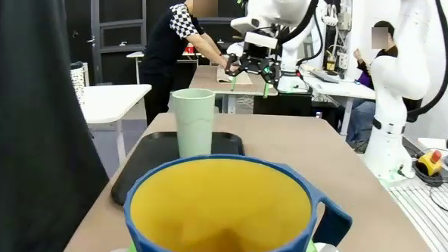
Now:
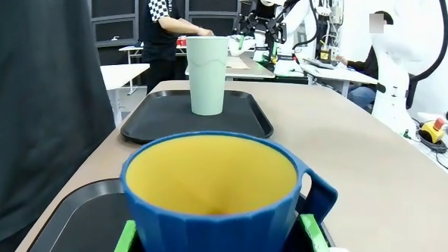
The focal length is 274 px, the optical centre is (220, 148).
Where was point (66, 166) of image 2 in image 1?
[63, 231]
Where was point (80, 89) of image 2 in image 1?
[70, 161]
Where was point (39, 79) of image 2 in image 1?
[30, 165]
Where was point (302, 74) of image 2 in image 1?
[305, 90]
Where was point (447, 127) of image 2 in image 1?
[445, 158]
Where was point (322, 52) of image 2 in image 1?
[328, 63]
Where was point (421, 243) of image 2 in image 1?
out of view
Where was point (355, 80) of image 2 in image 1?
[360, 96]
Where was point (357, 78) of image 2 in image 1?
[362, 93]
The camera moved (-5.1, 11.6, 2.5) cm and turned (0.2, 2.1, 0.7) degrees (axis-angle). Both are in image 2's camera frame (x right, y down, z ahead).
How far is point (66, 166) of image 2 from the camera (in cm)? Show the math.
Match in image 1: (63, 231)
Lens distortion: too large to triangulate
Estimated depth ≈ 35.3 cm
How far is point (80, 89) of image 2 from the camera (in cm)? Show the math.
Match in image 1: (70, 161)
Lens distortion: too large to triangulate
Estimated depth ≈ 37.8 cm
